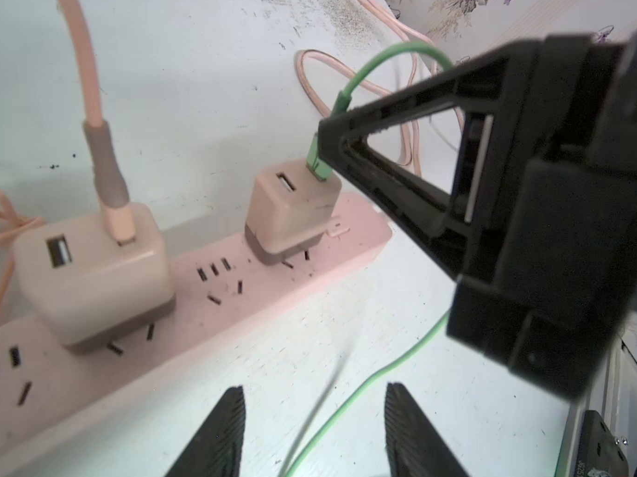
What's the distance to point (476, 256) from the camera position?
Options: 9.4 cm | 27.8 cm | 16.1 cm | 47.9 cm
9.4 cm
How far from the camera would you say point (427, 374) is?
Options: 27.0 cm | 12.8 cm | 18.6 cm | 8.8 cm
27.0 cm
How far is point (330, 367) from me, looking through this camera?
Options: 69.5 cm | 22.3 cm | 39.4 cm | 122.8 cm
22.3 cm
Please estimate how far point (577, 111) lies from point (261, 203).
Options: 12.6 cm | 69.8 cm | 39.5 cm | 22.3 cm
12.6 cm
Depth check: is point (577, 111) in front of point (54, 89) from the camera's point of view?
Options: Yes | No
Yes
How far does the camera sit from point (261, 203)?
Options: 16.0 cm | 139.8 cm | 67.8 cm | 32.9 cm
16.0 cm
camera to point (552, 113) distance pls
Options: 2.8 cm | 7.1 cm | 1.7 cm | 4.4 cm
7.1 cm
